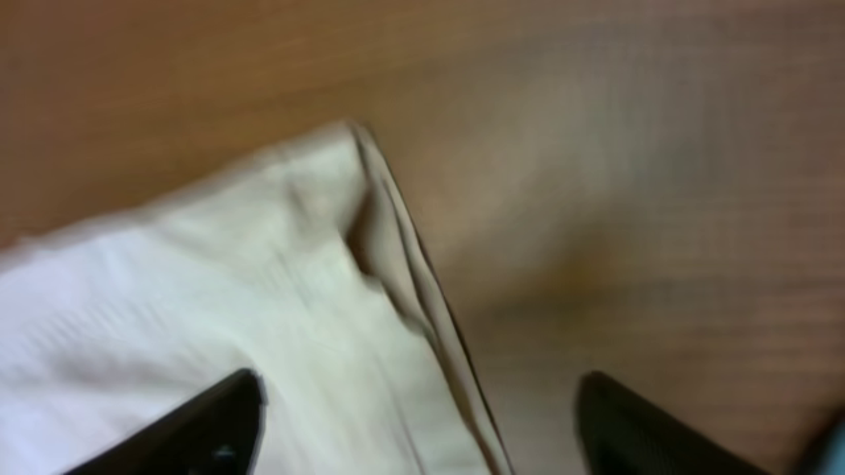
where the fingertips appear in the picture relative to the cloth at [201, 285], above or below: below
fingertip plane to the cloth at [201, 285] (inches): 4.8
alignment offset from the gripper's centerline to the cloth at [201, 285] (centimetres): left: 11.6 / down: 4.7
